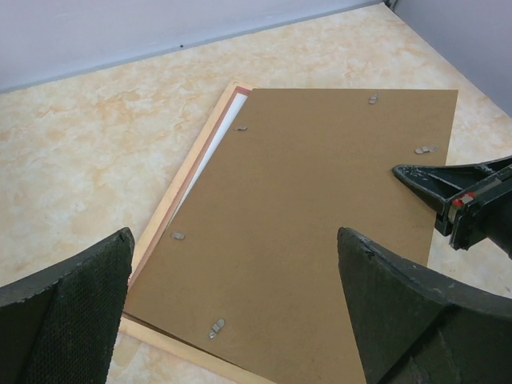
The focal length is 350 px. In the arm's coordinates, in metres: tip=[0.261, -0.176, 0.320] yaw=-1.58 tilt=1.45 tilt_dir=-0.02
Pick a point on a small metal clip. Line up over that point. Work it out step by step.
Small metal clip: pixel (219, 323)
Going straight down, the gripper lands at: (214, 342)
Offset right in the image ≈ 0.005 m
Offset up in the image ≈ 0.018 m
Image right, in the arm's axes = (cos(yaw), sin(yaw)) = (cos(-1.58), sin(-1.58)) = (-0.009, -1.000)
Image up, in the arm's axes = (-sin(yaw), cos(yaw)) = (1.000, -0.009)
Move = offset right · image right + offset up · image up = 0.005 · (-0.009, -1.000) + 0.018 · (1.000, -0.009) = (0.018, -0.005) m
New position = tip + move = (0.261, -0.176) + (0.018, -0.005) = (0.279, -0.181) m
Length of the move = √(0.018² + (-0.005)²) = 0.019 m
Lined up to begin with (within 0.02 m)? 0.019 < 0.02, so yes
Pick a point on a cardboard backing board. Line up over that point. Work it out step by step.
Cardboard backing board: pixel (294, 182)
Going straight down, the gripper lands at: (214, 342)
Offset right in the image ≈ 0.093 m
Offset up in the image ≈ 0.183 m
Image right, in the arm's axes = (cos(yaw), sin(yaw)) = (cos(-1.58), sin(-1.58)) = (-0.009, -1.000)
Image up, in the arm's axes = (-sin(yaw), cos(yaw)) = (1.000, -0.009)
Move = offset right · image right + offset up · image up = 0.093 · (-0.009, -1.000) + 0.183 · (1.000, -0.009) = (0.182, -0.095) m
New position = tip + move = (0.261, -0.176) + (0.182, -0.095) = (0.443, -0.271) m
Length of the move = √(0.182² + (-0.095)²) = 0.205 m
Lined up to begin with (within 0.02 m)? 0.205 ≥ 0.02, so no
